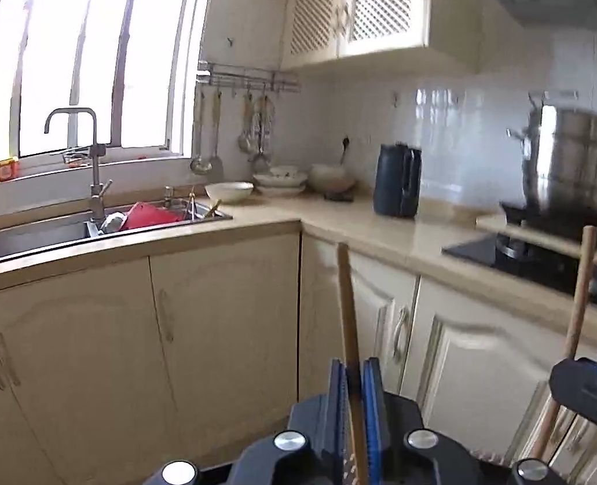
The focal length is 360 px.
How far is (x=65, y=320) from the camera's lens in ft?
2.197

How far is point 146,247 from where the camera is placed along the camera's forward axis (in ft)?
2.520

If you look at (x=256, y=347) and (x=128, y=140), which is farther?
(x=128, y=140)

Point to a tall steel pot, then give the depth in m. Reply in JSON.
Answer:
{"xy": [575, 163], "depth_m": 0.570}

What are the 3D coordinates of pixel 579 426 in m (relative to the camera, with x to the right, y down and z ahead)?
(0.494, 0.320, 0.422)

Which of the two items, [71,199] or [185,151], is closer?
[71,199]

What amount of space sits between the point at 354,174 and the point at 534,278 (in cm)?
112.4

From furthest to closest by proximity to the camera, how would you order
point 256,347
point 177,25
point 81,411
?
1. point 177,25
2. point 256,347
3. point 81,411

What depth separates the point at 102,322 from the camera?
728mm

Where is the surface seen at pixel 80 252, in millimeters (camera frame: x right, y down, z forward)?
(-482, 9, 680)

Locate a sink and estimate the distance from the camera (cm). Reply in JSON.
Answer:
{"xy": [74, 232], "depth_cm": 106.6}

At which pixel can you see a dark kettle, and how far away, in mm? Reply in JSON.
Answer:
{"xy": [397, 180], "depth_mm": 1053}

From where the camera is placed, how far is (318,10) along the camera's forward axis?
1238 mm

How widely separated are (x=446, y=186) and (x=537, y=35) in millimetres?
693

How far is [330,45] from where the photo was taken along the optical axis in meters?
1.207

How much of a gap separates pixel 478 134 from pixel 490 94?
0.525 ft

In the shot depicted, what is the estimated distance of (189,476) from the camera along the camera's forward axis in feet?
0.208

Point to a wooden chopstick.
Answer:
[354, 351]

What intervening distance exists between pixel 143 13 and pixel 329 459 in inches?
63.59

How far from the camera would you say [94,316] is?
28.12 inches

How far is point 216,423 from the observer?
994 millimetres
